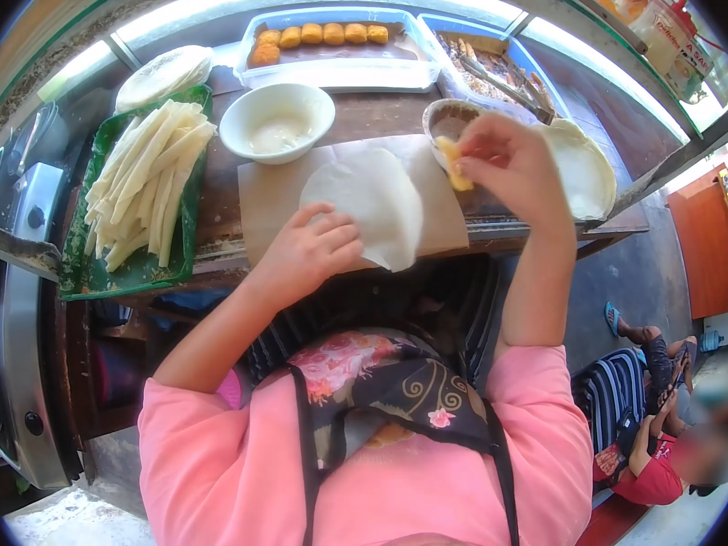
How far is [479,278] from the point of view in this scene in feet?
2.025

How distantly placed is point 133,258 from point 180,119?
202 millimetres

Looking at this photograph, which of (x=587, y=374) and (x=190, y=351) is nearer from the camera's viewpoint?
(x=190, y=351)

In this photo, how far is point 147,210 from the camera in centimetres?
26.6

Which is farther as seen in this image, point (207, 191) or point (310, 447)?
point (207, 191)

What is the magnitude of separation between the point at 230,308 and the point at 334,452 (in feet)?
0.612

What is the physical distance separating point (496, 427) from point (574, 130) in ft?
1.738

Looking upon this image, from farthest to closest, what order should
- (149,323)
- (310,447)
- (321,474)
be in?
(149,323)
(310,447)
(321,474)

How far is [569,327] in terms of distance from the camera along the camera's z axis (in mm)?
1317

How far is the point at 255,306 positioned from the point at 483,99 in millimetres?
484

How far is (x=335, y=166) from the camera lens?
37.0cm

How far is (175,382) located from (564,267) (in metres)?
0.442

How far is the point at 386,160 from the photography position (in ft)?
1.119

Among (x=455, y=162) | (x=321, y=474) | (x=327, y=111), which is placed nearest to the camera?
(x=321, y=474)

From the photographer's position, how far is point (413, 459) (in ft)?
0.653

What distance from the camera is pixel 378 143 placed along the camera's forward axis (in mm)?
392

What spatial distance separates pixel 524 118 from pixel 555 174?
0.359 meters

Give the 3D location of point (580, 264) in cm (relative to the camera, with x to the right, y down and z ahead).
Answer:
(133.9, -6.4, 135.2)

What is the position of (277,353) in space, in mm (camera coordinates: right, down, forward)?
(-157, 147, 479)

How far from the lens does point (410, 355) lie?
359 millimetres

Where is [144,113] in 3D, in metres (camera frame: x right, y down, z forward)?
(-0.386, -0.286, 0.318)

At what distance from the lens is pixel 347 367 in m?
0.287
